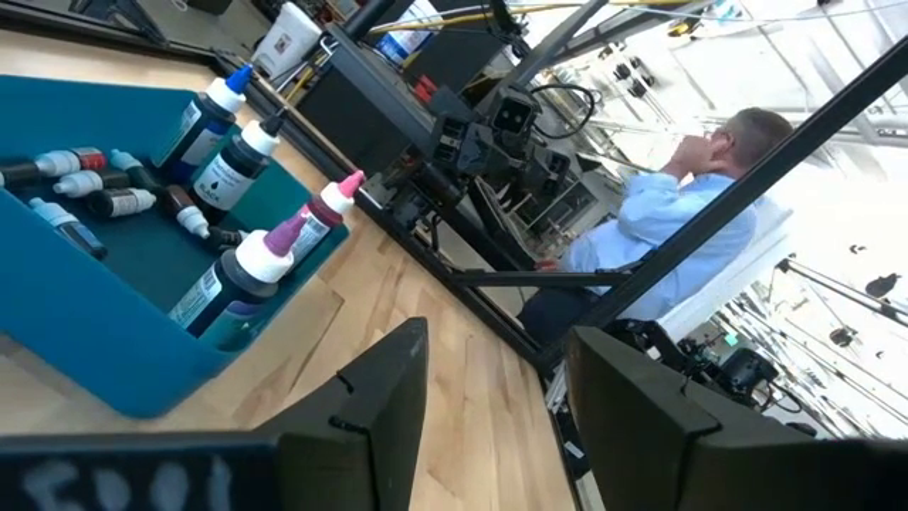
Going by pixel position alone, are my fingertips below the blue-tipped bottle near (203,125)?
yes
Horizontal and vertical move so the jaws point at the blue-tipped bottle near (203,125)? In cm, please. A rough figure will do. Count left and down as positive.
(21, -3)
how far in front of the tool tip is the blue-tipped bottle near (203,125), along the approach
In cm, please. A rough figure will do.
27
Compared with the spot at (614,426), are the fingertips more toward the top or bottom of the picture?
top
